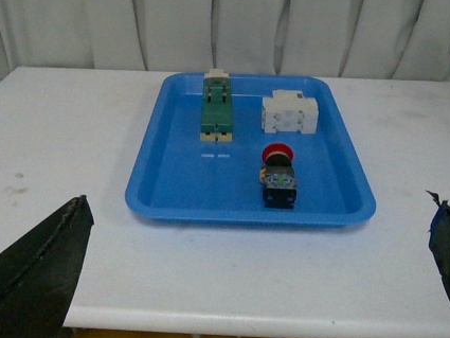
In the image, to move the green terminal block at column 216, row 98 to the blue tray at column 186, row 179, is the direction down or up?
down

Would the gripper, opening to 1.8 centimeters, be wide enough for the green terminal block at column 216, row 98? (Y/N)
N

